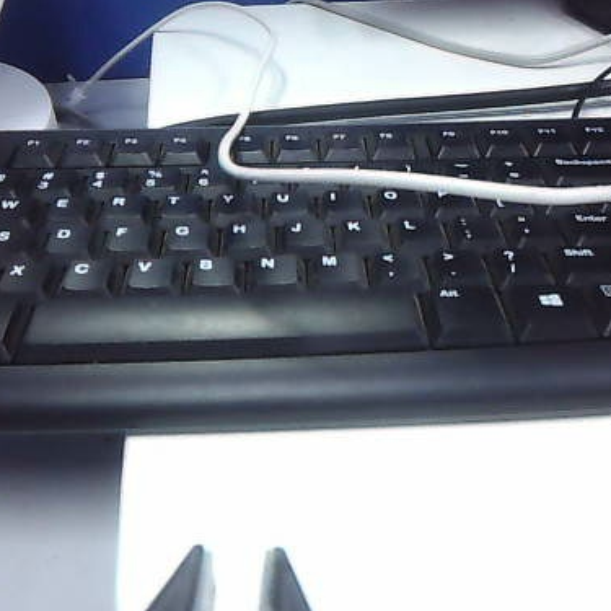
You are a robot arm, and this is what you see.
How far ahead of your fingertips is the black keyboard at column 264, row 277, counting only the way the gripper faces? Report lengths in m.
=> 0.130
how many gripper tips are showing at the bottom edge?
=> two tips
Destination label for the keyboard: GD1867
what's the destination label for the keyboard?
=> The keyboard's destination label is GD1867.
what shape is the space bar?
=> It's a long, wide rectangle.
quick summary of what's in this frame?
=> A black keyboard on a desk with a white cable lying across its upper keys, and two pointed dark gripper tips at the bottom.
